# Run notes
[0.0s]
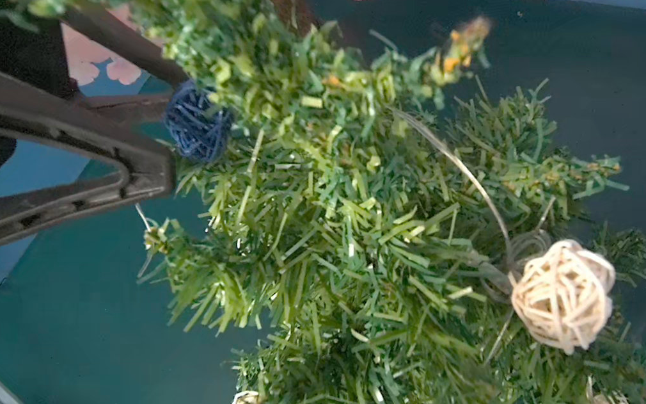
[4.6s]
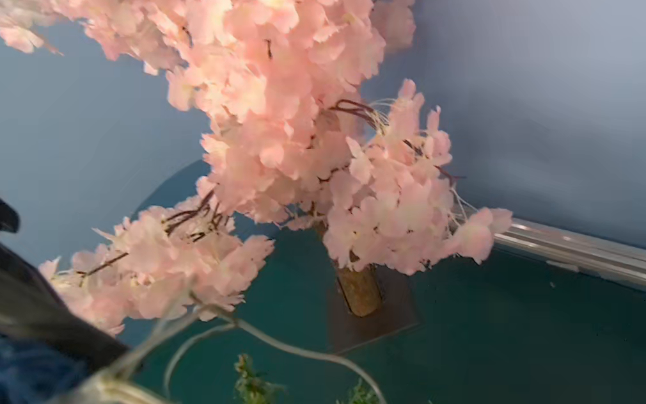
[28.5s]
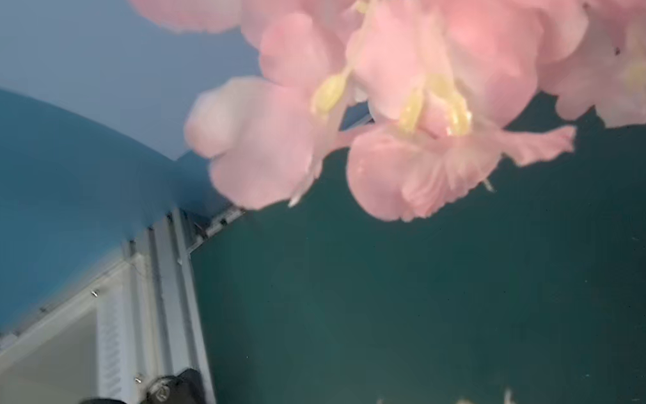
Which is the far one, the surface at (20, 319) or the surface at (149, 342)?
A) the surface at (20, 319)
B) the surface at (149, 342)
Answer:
A
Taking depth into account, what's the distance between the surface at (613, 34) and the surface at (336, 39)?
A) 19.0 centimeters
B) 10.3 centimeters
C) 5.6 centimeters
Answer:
C
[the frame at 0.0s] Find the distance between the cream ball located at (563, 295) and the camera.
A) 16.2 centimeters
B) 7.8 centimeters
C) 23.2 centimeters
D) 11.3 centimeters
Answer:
D
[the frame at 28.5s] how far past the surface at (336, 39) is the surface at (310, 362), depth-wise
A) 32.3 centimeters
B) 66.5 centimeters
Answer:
A
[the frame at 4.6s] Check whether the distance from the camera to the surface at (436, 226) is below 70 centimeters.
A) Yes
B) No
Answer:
A
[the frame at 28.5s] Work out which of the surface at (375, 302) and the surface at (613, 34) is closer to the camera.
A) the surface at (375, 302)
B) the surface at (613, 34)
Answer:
B
